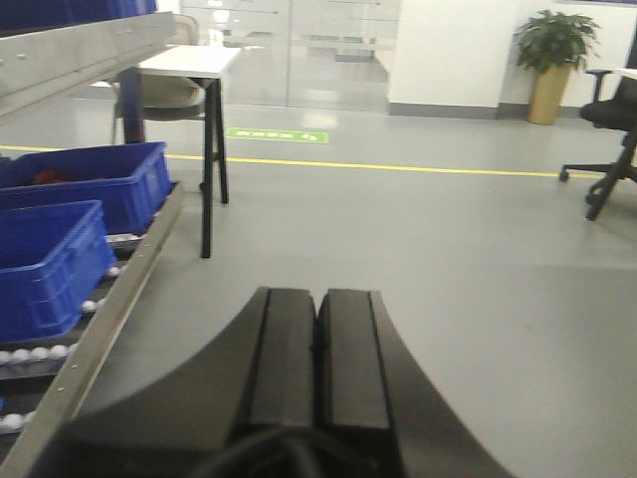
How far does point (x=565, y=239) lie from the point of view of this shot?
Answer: 227.9 centimetres
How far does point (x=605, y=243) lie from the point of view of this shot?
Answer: 225.9 centimetres
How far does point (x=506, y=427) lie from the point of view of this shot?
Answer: 127.1 centimetres
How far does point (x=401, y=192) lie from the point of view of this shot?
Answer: 273.9 centimetres
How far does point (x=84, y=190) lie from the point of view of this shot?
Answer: 136.0 centimetres
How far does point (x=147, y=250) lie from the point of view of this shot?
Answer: 135.6 centimetres
